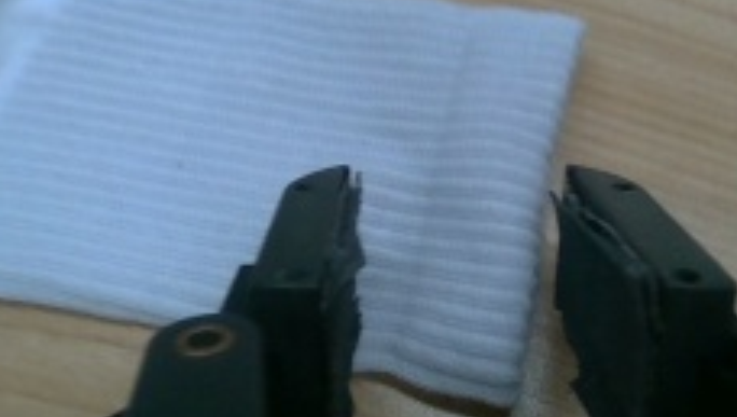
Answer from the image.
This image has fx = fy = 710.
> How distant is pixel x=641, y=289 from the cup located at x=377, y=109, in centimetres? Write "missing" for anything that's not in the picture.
missing
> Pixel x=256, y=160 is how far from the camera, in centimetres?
Roughly 13.2 centimeters
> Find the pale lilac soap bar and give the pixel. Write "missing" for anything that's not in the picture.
missing
